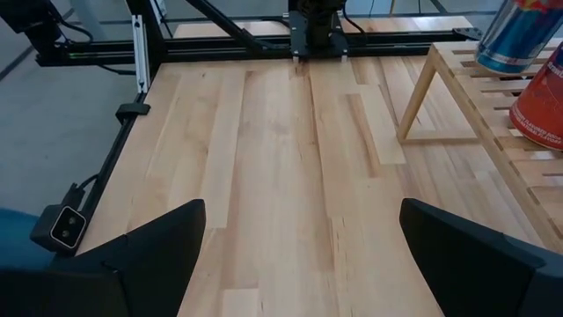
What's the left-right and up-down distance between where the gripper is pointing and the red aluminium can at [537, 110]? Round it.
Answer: Right: 20 centimetres, up: 1 centimetre.
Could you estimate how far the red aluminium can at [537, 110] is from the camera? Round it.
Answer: Approx. 23 centimetres.
